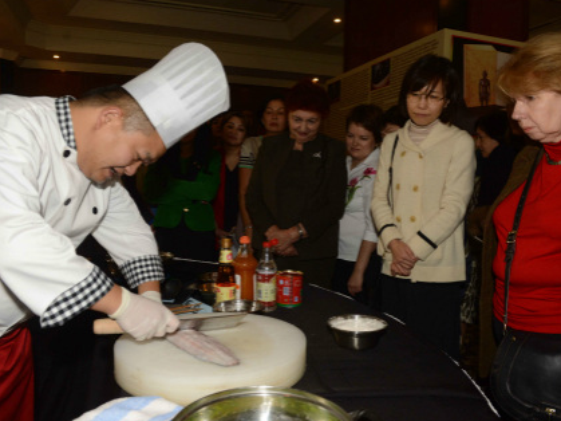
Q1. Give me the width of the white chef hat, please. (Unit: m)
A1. 0.21 meters

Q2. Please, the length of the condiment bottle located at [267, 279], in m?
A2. 0.19 meters

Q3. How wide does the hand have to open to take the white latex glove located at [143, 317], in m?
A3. 0.09 meters

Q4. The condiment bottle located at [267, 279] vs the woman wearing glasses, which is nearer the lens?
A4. The condiment bottle

